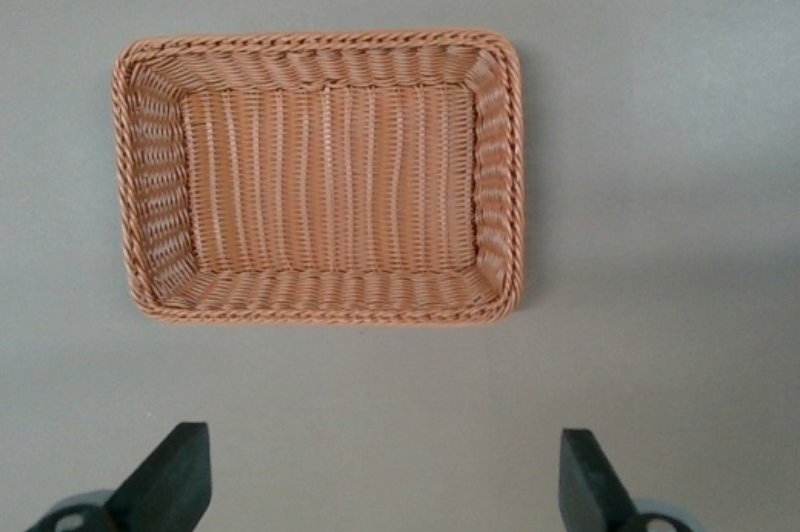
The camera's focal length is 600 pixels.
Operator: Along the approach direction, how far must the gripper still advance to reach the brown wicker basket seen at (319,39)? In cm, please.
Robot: 34.5 cm.
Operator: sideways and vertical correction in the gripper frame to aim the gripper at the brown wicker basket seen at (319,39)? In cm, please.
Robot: Left 7.6 cm / up 19.5 cm.
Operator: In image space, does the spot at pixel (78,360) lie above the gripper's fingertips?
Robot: Yes.
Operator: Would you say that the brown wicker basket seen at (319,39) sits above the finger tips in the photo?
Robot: Yes.
